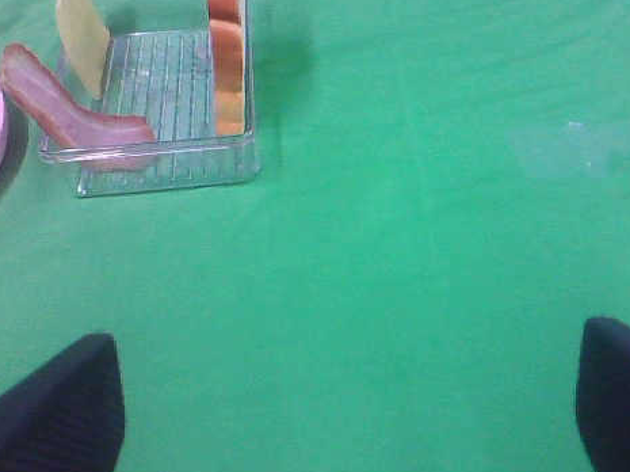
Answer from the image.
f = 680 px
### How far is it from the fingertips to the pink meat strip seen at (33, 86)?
I estimate 366 mm.

